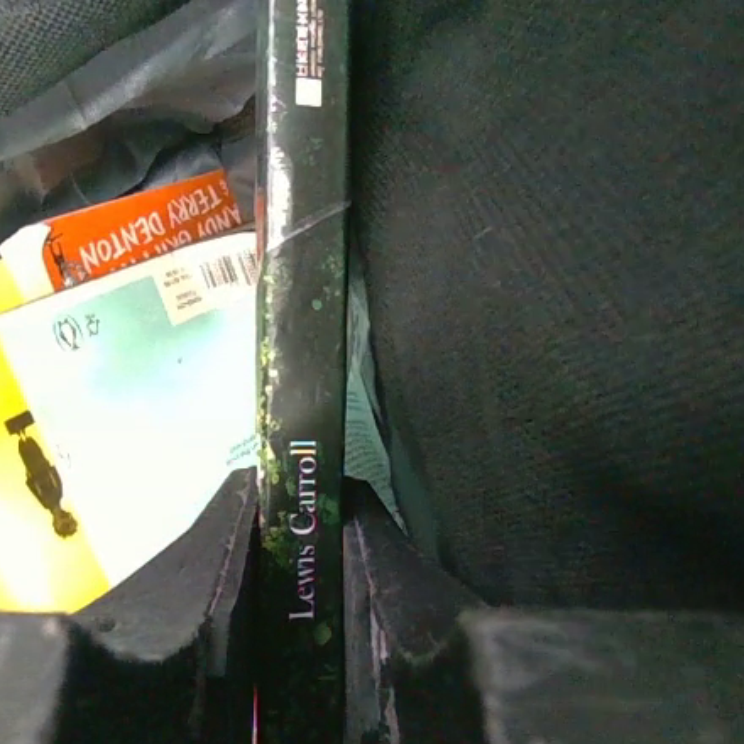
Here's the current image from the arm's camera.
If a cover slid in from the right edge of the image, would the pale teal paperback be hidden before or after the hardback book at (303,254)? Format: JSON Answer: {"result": "after"}
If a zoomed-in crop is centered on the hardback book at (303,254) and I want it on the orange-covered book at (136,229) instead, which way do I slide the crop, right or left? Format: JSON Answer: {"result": "left"}
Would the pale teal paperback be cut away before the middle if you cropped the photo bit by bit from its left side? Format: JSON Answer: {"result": "yes"}
